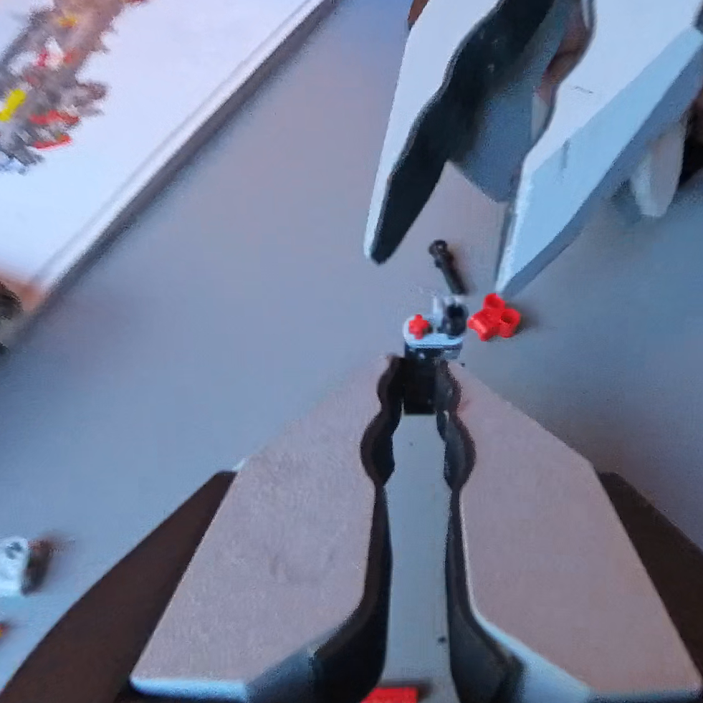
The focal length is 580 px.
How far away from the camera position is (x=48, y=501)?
0.182 meters

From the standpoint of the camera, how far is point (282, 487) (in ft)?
0.302

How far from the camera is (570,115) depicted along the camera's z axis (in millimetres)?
123

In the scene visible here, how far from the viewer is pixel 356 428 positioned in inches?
4.13
